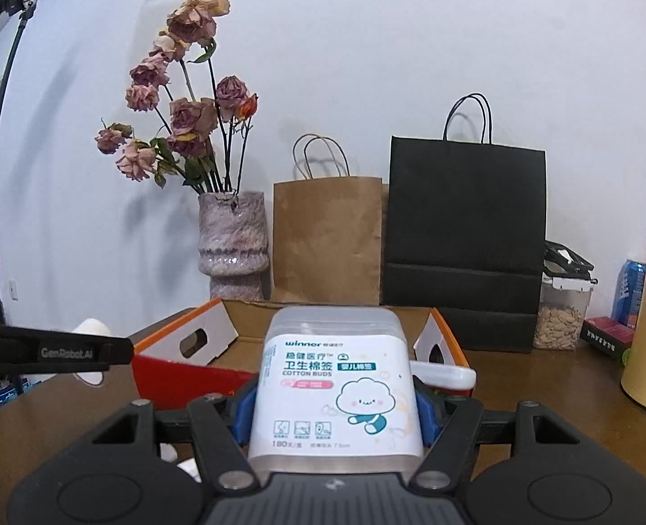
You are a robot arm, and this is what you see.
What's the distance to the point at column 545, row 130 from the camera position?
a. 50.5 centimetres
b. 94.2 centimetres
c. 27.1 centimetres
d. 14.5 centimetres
a
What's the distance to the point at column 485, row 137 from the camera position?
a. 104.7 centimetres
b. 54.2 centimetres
b
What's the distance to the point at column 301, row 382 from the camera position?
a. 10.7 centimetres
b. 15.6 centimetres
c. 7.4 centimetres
a
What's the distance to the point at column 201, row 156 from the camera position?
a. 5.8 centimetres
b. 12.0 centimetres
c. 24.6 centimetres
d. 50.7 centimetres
d
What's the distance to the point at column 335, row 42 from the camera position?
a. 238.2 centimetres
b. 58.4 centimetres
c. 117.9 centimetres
b
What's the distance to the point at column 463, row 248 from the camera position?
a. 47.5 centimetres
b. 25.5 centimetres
a
